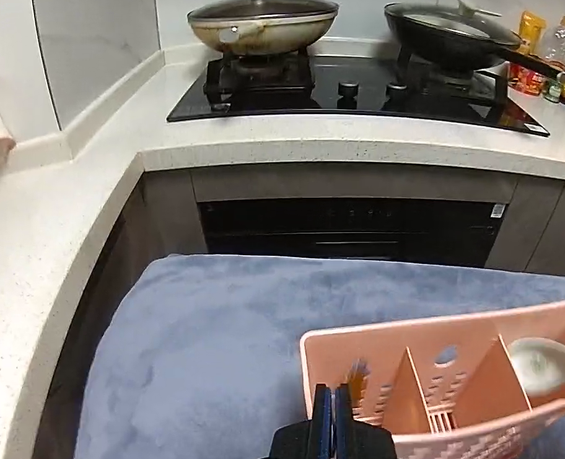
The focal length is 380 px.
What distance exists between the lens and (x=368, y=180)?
25.03 inches

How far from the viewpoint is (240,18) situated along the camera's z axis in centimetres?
63.8

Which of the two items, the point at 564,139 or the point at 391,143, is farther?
the point at 564,139

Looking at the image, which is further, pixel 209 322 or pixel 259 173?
pixel 259 173

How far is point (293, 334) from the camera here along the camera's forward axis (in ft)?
1.185

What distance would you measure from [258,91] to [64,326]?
580 mm

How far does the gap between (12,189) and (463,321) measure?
695 millimetres

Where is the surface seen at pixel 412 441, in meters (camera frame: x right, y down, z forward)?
(0.056, 0.093, 0.142)

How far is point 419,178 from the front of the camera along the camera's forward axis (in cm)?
62.7

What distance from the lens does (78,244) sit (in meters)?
0.412

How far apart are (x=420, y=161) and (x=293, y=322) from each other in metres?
0.372

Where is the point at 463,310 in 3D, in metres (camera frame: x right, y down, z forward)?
(0.193, 0.083, 0.368)

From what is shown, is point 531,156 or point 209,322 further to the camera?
point 531,156

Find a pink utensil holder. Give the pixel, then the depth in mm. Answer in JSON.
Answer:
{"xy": [456, 388], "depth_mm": 236}

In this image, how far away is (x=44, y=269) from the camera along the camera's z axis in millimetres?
384

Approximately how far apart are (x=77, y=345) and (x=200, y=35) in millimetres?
620

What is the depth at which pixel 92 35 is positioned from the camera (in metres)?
0.629

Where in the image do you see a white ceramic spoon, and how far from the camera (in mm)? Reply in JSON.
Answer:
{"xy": [543, 367], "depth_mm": 195}

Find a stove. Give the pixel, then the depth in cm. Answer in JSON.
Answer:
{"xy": [350, 85], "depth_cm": 67.6}

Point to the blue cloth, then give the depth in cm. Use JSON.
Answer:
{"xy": [208, 358], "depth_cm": 34.4}

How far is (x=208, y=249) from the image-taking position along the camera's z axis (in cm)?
75.2
